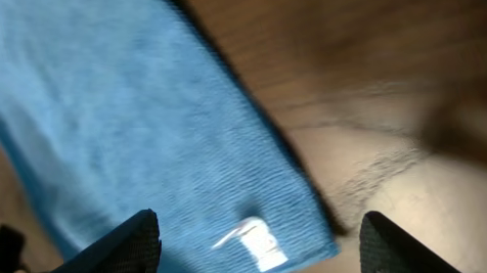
side shift to align with the cloth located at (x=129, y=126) - left 3 in
remaining gripper advance to the cloth - 4 in
the small white tag depth value - 6 in
